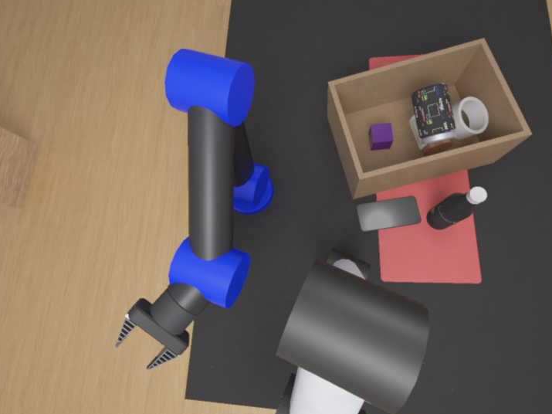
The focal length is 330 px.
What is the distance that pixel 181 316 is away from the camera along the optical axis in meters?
0.571

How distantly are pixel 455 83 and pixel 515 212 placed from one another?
0.383 m

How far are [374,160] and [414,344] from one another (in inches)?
29.81

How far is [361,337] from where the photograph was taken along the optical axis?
219 mm

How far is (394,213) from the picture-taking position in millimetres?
868

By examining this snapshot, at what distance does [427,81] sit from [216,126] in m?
0.649

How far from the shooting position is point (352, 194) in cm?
88.8

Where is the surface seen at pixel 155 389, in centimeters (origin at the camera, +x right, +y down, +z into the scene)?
(-52.8, 79.9, 148.0)

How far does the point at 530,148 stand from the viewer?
2.852 ft

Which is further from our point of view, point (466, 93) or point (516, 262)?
point (466, 93)

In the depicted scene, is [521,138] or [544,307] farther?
[544,307]

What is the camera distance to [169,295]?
577mm

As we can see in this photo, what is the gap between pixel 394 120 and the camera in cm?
93.5

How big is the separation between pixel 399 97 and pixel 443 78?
4.66 inches

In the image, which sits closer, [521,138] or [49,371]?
[521,138]

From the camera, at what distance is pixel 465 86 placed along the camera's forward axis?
2.906 feet

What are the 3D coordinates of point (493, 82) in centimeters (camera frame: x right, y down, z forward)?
(50.9, -29.2, 76.9)
